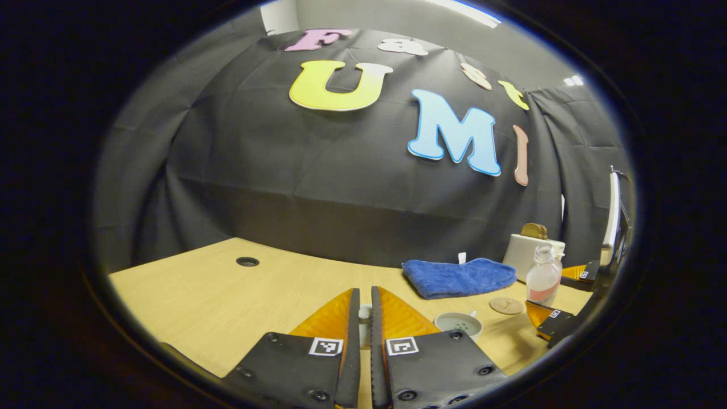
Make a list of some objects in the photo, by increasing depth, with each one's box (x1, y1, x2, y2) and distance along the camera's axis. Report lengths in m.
1. blue towel: [402, 258, 516, 299]; 0.364 m
2. yellow letter U: [289, 60, 393, 111]; 0.471 m
3. blue letter M: [408, 89, 501, 176]; 0.531 m

